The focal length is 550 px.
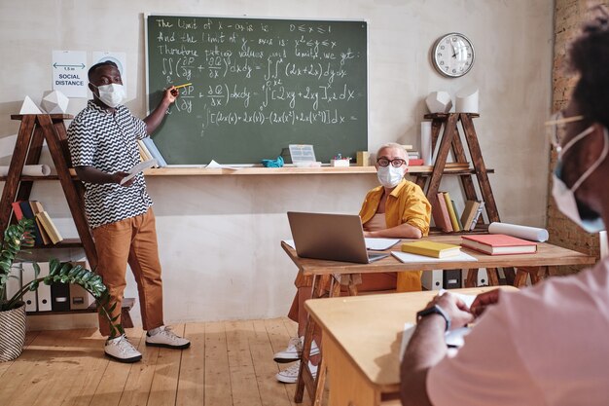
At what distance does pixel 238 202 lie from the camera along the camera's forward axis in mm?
3855

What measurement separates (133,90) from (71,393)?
1.93 meters

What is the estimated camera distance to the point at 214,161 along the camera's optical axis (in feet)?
12.3

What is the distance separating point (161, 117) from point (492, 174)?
2445 mm

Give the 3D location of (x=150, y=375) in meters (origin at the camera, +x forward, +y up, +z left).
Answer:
(2.93, -0.91, 0.82)

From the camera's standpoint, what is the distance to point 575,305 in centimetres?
72

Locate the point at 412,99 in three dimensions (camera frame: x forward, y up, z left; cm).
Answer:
(399, 74, -78)

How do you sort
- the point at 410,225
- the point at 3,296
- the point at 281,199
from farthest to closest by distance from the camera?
the point at 281,199
the point at 3,296
the point at 410,225

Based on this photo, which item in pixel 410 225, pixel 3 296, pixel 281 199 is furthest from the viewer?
pixel 281 199

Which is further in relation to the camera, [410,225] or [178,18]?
[178,18]

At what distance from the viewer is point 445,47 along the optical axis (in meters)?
3.98

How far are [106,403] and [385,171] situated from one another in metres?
1.81

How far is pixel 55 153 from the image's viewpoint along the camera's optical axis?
3408mm

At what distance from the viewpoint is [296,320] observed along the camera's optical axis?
9.95 ft

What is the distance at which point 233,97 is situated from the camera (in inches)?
148

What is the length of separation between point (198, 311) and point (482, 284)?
198cm

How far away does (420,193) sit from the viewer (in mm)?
2990

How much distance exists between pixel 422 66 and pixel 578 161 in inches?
130

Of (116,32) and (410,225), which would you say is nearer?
(410,225)

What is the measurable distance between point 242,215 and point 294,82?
99 cm

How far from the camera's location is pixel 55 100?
3.43m

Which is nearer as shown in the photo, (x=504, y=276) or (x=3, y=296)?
(x=3, y=296)

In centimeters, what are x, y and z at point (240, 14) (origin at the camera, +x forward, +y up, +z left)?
(374, 127, 43)
